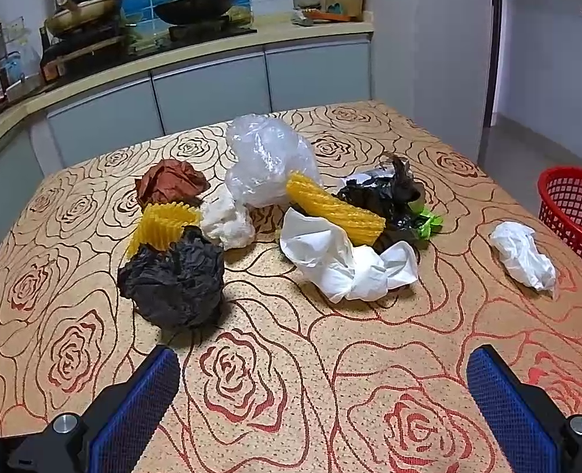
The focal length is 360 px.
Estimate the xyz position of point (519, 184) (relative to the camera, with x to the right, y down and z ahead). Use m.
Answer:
(1.185, -0.289, 1.584)

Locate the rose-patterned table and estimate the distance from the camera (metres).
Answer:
(378, 445), 0.169 metres

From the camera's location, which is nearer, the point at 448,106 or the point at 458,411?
the point at 458,411

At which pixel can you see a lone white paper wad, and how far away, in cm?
(523, 255), 23.2 cm

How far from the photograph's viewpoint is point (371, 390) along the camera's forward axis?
0.648ft

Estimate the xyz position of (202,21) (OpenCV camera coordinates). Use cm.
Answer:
(-34.4, -79.5, 112.6)

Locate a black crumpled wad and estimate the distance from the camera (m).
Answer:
(173, 280), 0.217 m

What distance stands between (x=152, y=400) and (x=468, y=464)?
167 mm

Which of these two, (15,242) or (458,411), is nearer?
(458,411)

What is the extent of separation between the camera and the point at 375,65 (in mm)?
1133

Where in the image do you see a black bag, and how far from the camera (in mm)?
(387, 196), 264 mm

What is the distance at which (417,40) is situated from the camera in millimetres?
887

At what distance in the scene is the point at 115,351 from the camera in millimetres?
239

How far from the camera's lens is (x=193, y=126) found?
3.574 feet

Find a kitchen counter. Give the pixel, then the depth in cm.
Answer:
(136,69), 92.7 cm

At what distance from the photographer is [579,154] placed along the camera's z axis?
5.316 ft

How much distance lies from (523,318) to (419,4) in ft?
3.114

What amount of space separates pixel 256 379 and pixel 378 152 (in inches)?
13.22

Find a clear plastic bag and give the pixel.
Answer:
(266, 159)

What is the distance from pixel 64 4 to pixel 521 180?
2126mm

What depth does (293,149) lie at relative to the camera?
284 millimetres

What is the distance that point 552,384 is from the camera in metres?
0.173

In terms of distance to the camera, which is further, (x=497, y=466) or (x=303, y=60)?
(x=303, y=60)
